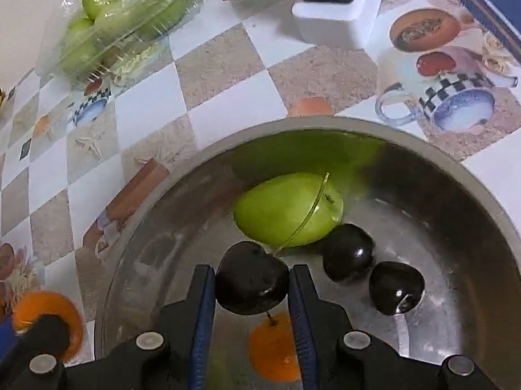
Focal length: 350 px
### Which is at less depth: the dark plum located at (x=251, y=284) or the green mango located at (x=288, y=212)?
The dark plum.

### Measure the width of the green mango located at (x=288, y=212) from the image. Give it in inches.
Roughly 1.4 inches.

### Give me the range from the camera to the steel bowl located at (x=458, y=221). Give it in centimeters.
Roughly 14.1 centimeters.

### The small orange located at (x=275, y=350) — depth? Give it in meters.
Roughly 0.144 meters.

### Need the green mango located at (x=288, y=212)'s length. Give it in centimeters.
Roughly 5.7 centimeters.

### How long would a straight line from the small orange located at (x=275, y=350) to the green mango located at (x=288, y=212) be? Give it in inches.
Roughly 2.5 inches.

